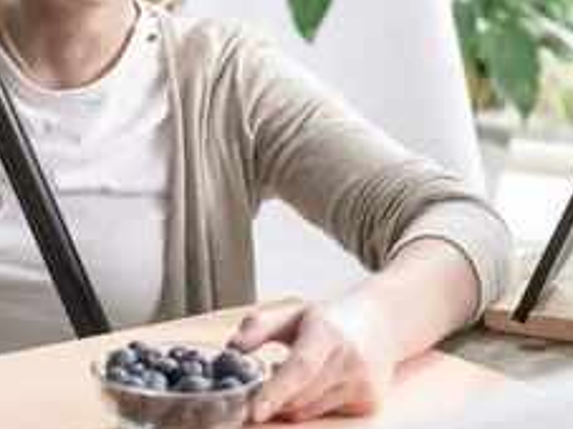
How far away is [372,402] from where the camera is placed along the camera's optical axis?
1.44m

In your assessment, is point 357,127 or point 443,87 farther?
point 443,87

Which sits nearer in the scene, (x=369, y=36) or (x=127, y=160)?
(x=127, y=160)

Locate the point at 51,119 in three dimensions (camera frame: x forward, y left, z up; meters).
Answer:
(1.91, 0.22, 0.09)

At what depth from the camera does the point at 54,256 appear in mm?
1701

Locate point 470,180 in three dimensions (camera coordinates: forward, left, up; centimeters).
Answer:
(230, -20, 4)

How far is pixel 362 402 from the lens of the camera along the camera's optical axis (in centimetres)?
144

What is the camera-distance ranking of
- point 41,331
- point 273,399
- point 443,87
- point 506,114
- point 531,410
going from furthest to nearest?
1. point 506,114
2. point 443,87
3. point 41,331
4. point 273,399
5. point 531,410

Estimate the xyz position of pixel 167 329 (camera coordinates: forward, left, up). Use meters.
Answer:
(1.60, 0.09, -0.09)

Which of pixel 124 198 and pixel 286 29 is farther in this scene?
pixel 286 29

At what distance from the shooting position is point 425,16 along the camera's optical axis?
2341 millimetres

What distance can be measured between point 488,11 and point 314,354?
2012 mm

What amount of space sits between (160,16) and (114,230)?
24cm

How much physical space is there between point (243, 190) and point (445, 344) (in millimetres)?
357

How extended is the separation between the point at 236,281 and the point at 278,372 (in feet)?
1.87

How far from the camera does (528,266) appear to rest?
193 cm

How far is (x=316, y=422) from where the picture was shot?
1412 mm

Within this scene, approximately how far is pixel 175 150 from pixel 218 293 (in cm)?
14

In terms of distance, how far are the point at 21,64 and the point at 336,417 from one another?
2.11ft

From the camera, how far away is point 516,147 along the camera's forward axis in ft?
13.0

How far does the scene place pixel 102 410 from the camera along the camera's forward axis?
1405mm

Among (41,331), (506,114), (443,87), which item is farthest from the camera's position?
(506,114)

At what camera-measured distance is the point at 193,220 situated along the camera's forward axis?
1.91 metres
